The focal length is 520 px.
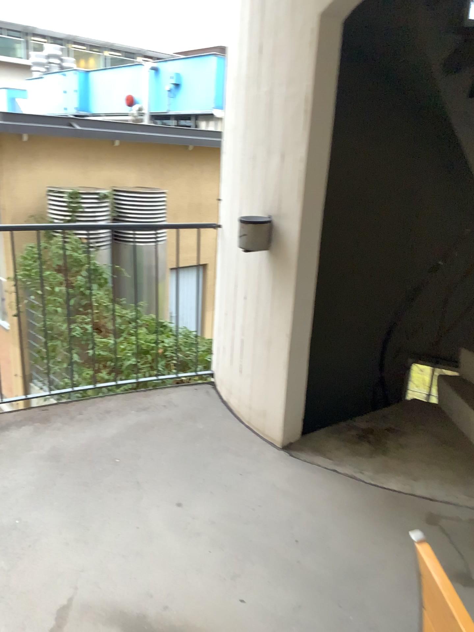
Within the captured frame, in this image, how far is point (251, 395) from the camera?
282 cm

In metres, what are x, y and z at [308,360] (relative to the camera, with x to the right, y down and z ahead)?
(0.66, 0.47, 4.79)

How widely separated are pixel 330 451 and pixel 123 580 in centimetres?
126

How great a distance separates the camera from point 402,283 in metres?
4.86

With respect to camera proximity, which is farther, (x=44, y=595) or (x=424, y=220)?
(x=424, y=220)

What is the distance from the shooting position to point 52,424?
2.78 meters

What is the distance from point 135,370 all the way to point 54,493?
1.09 m

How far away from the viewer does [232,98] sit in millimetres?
2764

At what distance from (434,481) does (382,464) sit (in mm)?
250

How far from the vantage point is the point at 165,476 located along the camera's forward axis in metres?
2.40

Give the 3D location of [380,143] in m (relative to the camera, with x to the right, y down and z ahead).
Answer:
(1.24, -1.43, 4.53)

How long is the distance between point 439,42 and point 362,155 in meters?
1.23

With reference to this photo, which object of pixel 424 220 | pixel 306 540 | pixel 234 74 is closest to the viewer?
pixel 306 540

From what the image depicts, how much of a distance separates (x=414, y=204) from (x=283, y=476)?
3094mm

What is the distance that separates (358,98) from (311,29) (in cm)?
241

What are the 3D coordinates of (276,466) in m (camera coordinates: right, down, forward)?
(0.20, 0.77, 2.55)

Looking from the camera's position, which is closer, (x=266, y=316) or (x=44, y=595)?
(x=44, y=595)

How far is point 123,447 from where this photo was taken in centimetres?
261

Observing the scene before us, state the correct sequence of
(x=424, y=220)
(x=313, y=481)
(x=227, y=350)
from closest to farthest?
(x=313, y=481) < (x=227, y=350) < (x=424, y=220)

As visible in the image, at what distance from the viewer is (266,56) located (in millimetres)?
2387

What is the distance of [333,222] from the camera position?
471 centimetres

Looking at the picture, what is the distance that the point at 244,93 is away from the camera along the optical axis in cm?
259

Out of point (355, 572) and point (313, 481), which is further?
point (313, 481)
